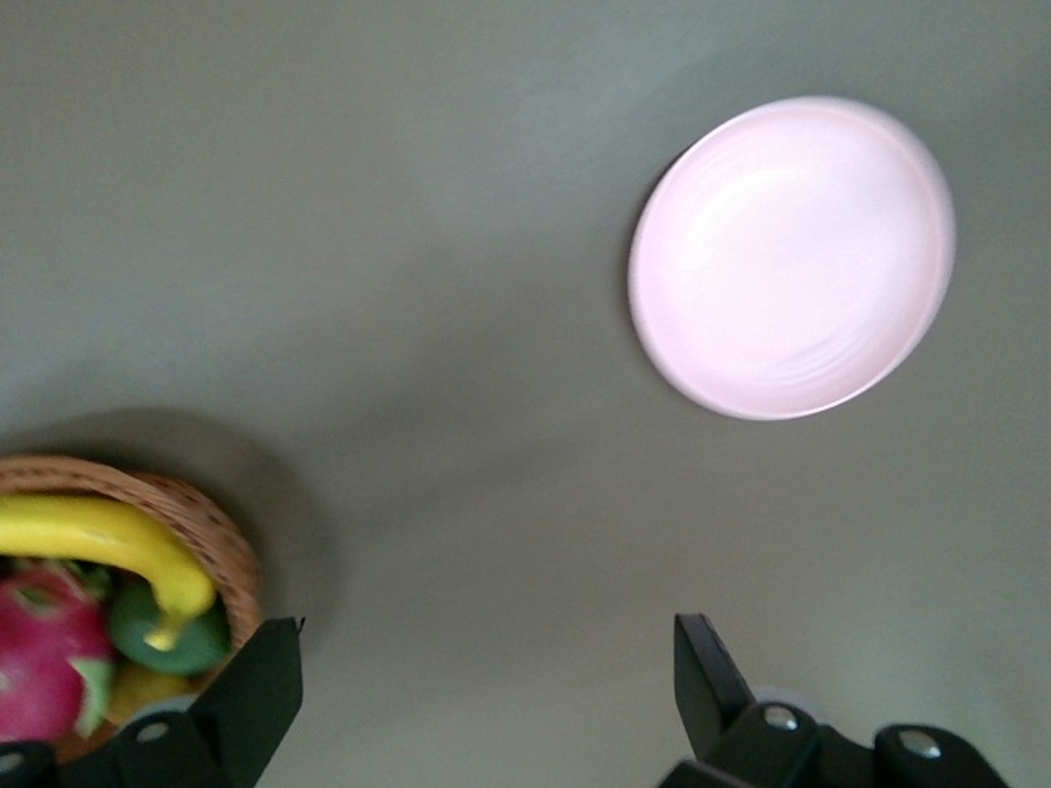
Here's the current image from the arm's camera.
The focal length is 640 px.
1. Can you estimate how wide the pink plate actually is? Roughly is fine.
8 in
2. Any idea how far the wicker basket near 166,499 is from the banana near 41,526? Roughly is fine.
3 in
